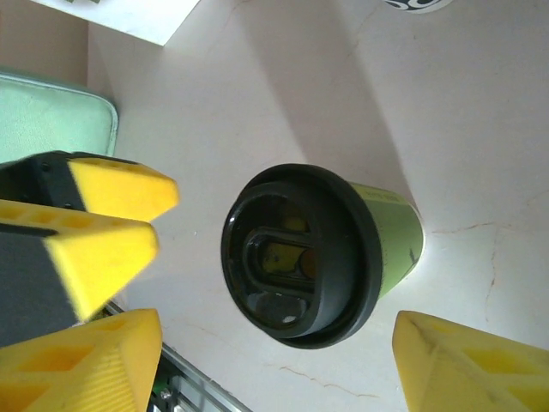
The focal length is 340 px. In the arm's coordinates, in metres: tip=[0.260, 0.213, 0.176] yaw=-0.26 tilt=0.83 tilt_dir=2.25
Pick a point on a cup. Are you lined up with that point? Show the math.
Cup: at (391, 237)
Spot straight below the gripper: (368, 288)
Gap right in the image: about -0.007 m, ignoring height (the point only appears right of the landing spot because of the viewpoint)
Gap up in the image: about 0.018 m
Image right, in the arm's axes = (cos(yaw), sin(yaw)) = (cos(-0.26), sin(-0.26)) = (0.966, -0.257)
Image up, in the arm's axes = (-sin(yaw), cos(yaw)) = (0.257, 0.966)
Move = gap right * image right + gap up * image up = -0.007 * (0.966, -0.257) + 0.018 * (0.257, 0.966) = (-0.002, 0.019) m
New position = tip + move = (0.260, 0.213) + (-0.002, 0.019) = (0.258, 0.232) m
Length of the move = sqrt((-0.002)^2 + 0.019^2) = 0.019 m
Lined up (within 0.02 m)? 0.019 < 0.02, so yes
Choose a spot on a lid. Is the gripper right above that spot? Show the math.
Lid: at (300, 254)
Spot straight below the gripper: (368, 288)
Gap right in the image: about -0.027 m
Gap up in the image: about 0.012 m
Image right, in the arm's axes = (cos(yaw), sin(yaw)) = (cos(-0.26), sin(-0.26)) = (0.966, -0.257)
Image up, in the arm's axes = (-sin(yaw), cos(yaw)) = (0.257, 0.966)
Move = gap right * image right + gap up * image up = -0.027 * (0.966, -0.257) + 0.012 * (0.257, 0.966) = (-0.023, 0.019) m
New position = tip + move = (0.260, 0.213) + (-0.023, 0.019) = (0.237, 0.232) m
Length of the move = sqrt((-0.023)^2 + 0.019^2) = 0.030 m
Lined up (within 0.02 m)? 0.030 >= 0.02, so no
